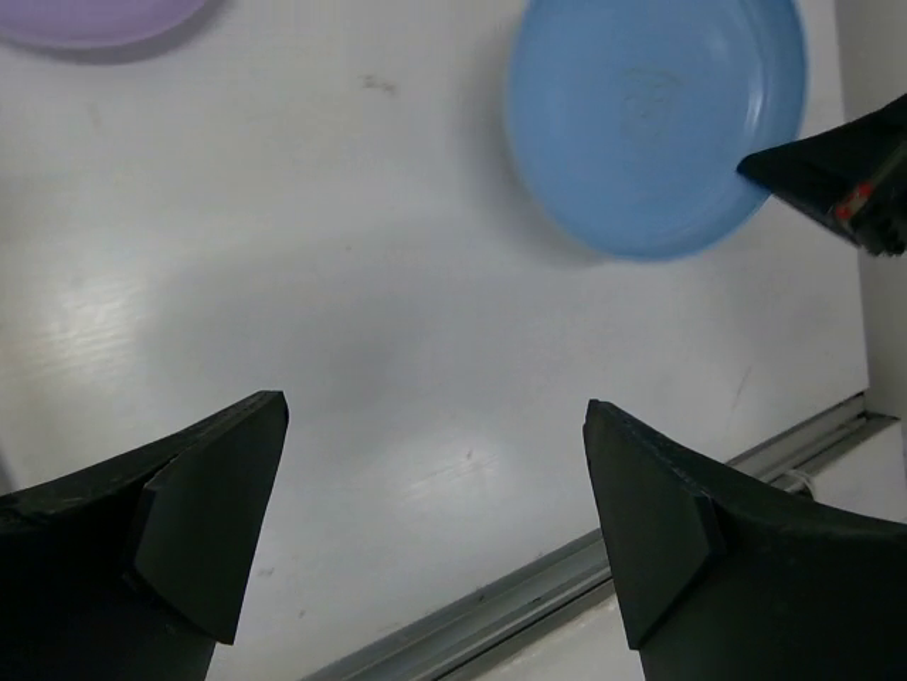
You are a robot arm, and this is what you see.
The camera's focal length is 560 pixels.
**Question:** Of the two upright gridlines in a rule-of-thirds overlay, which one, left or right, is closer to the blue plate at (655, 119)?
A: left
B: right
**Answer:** B

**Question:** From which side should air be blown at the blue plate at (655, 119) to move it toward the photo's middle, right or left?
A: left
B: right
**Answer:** B

